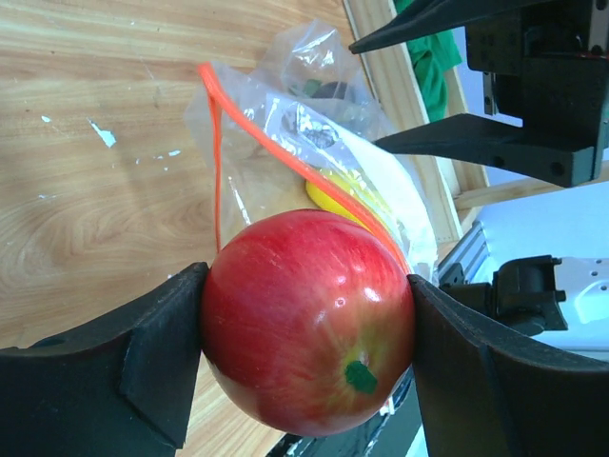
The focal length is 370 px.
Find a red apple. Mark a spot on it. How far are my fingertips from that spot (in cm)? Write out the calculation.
Where the fingertips would meet: at (308, 278), depth ≈ 14.9 cm
Red apple: at (307, 309), depth ≈ 10.2 cm
Forward = object depth − fingertip depth = 10.2 − 14.9 = -4.7 cm
Right of the fingertips ≈ 0.0 cm
Down from the fingertips ≈ 0.3 cm
Distance = √(forward² + right² + down²) = √((-4.7)² + 0.0² + 0.3²) = 4.7 cm
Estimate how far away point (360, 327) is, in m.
0.105
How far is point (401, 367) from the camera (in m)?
0.115
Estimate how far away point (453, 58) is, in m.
0.586
